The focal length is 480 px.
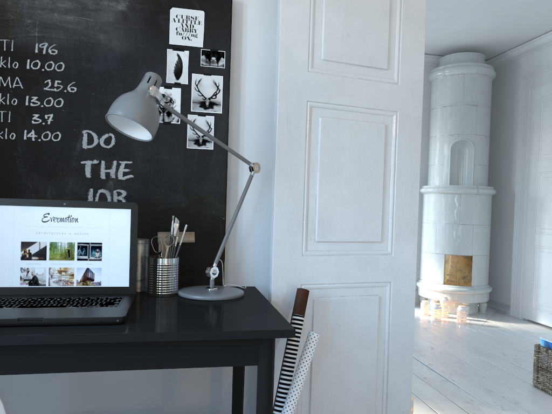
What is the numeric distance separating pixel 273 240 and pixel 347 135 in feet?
1.73

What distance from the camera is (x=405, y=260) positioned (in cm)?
204

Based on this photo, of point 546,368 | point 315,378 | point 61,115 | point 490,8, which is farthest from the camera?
point 490,8

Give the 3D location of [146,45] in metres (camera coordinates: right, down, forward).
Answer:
(-0.49, -0.65, 1.83)

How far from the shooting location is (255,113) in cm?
198

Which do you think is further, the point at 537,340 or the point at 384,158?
the point at 537,340

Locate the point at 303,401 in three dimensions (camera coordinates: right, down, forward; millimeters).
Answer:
(108, 738, 1902)

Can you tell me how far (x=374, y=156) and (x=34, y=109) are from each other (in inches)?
51.9

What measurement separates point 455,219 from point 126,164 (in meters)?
3.92

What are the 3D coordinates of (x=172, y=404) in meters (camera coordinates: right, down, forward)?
(-0.42, 0.77, 1.94)

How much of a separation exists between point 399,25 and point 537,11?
2867 millimetres

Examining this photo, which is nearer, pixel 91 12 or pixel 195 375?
pixel 91 12

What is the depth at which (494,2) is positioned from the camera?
3.96 metres

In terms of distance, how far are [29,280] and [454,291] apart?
432 centimetres

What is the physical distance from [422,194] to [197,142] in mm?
4086

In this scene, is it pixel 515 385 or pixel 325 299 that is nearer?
pixel 325 299

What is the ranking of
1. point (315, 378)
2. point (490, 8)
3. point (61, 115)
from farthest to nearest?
point (490, 8) > point (315, 378) > point (61, 115)

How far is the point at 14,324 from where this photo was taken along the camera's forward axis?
1.17 metres

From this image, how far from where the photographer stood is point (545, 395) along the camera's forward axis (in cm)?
285

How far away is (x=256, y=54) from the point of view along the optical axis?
1973 millimetres

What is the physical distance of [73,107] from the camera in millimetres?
1782

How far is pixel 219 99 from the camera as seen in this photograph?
6.20 feet

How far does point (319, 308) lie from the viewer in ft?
6.25
